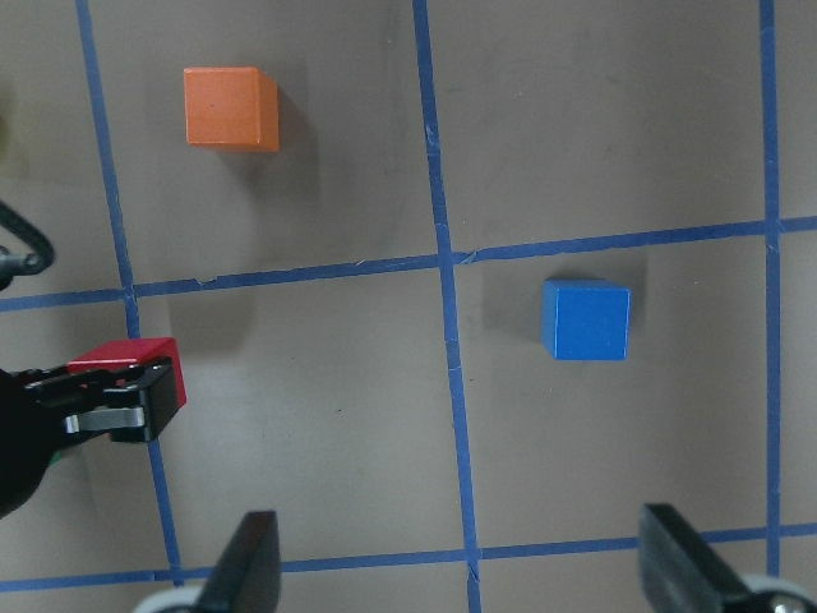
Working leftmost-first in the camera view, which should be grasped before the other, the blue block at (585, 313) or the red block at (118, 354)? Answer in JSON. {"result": "the red block"}
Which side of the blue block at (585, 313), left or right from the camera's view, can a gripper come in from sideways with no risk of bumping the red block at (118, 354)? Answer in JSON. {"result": "right"}
